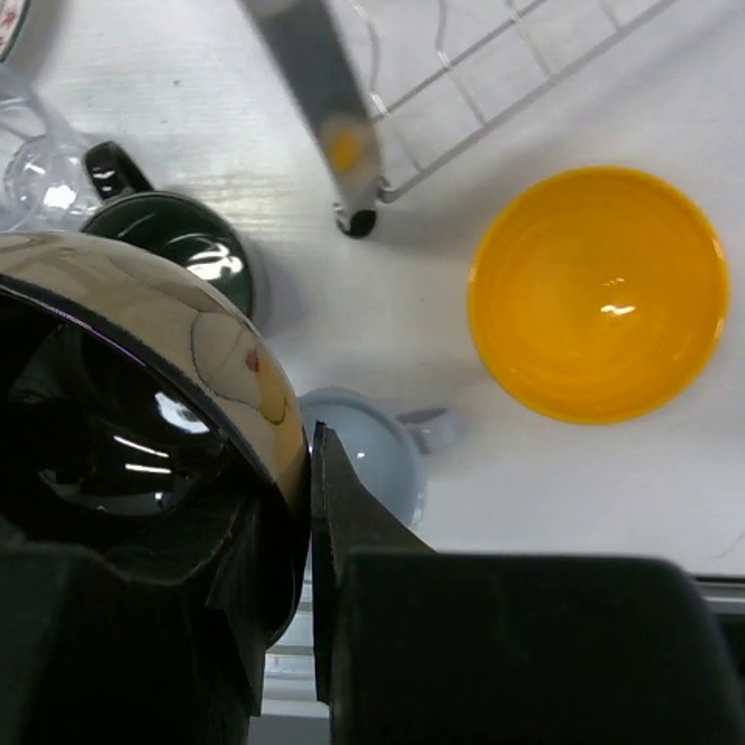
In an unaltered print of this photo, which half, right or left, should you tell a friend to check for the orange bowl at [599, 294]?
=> Right.
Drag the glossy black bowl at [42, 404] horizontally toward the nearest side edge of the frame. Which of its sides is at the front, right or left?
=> Left.
